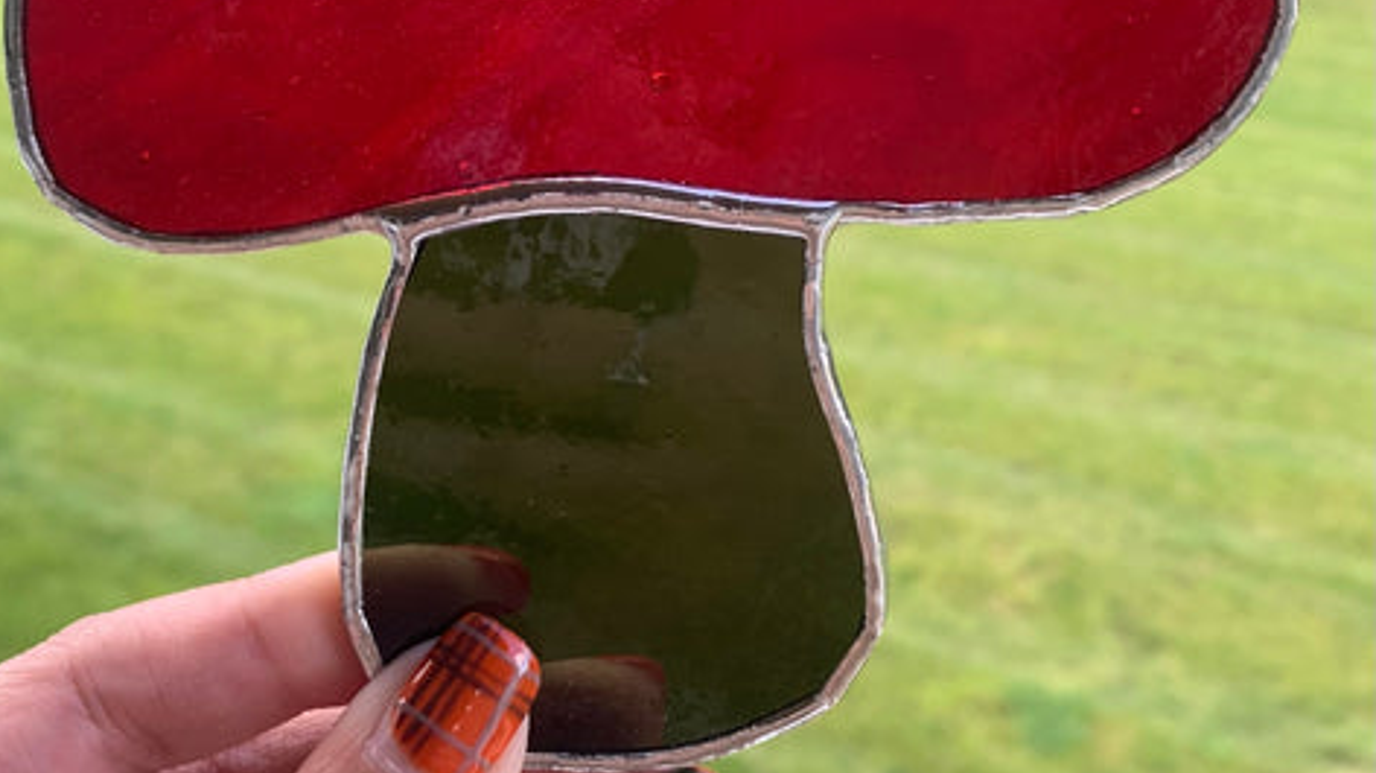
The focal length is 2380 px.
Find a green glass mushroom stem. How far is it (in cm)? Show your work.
Location: (622, 468)
Endpoints: (447, 228), (803, 713)
Span in pixels = √((803 - 447)² + (713 - 228)²) = 602 px
Real span ≈ 6.0 cm
Distance = focal length × real span / span in pixels = 2380 × 6.0 / 602 = 23.7 cm
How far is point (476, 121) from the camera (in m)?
0.23
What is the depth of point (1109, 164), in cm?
22.6
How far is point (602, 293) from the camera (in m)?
0.23
